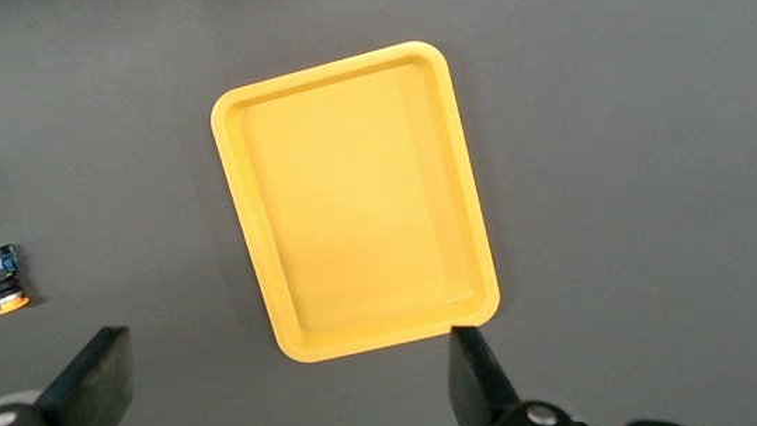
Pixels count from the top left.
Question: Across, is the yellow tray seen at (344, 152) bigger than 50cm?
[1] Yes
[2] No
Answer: 2

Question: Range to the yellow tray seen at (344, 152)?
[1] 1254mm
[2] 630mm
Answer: 2

